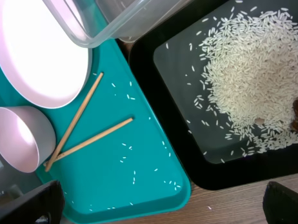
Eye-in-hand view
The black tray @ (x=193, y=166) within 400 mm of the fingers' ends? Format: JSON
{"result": true}

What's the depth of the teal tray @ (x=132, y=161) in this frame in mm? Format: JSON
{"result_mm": 319}

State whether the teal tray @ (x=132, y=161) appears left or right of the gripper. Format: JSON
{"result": "left"}

